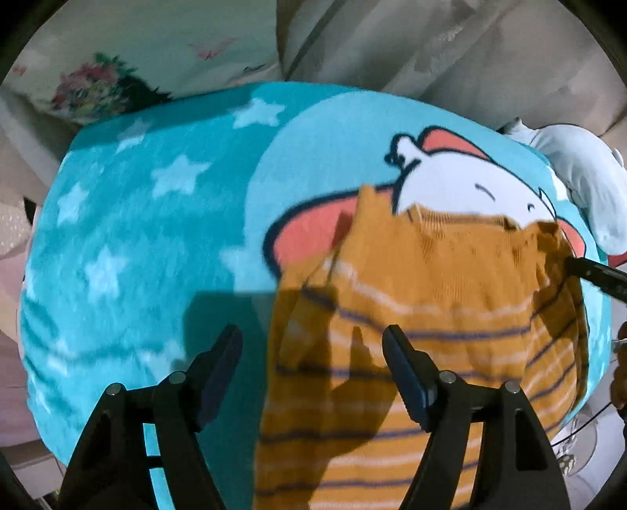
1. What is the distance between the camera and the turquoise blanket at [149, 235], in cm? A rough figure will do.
18 centimetres
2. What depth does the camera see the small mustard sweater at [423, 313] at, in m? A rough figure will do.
0.16 metres
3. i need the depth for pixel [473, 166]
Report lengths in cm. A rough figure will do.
24 centimetres
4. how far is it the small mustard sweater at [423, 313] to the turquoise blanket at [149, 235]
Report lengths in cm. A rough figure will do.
23 centimetres
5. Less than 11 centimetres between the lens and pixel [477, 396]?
yes
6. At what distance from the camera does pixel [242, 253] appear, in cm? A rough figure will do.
18 centimetres
